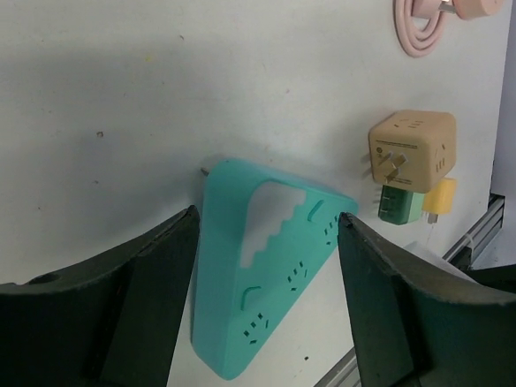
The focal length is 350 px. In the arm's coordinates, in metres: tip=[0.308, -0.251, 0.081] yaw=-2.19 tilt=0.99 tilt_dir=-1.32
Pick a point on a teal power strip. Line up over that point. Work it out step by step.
Teal power strip: at (269, 227)
Spot straight below the gripper: (223, 203)
Offset right in the image: about 0.024 m
Offset up in the image: about -0.016 m
Image right, in the arm's axes = (cos(yaw), sin(yaw)) = (cos(-2.19), sin(-2.19)) = (-0.580, -0.814)
Image up, in the arm's axes = (-sin(yaw), cos(yaw)) = (0.814, -0.580)
Move = offset right * image right + offset up * image up = 0.024 * (-0.580, -0.814) + (-0.016) * (0.814, -0.580) = (-0.027, -0.010) m
Goal = tip + move = (0.308, -0.251) + (-0.027, -0.010) = (0.281, -0.261) m
Length of the move = sqrt((-0.027)^2 + (-0.010)^2) = 0.029 m
Lined up before moving (within 0.02 m)? 0.029 >= 0.02, so no
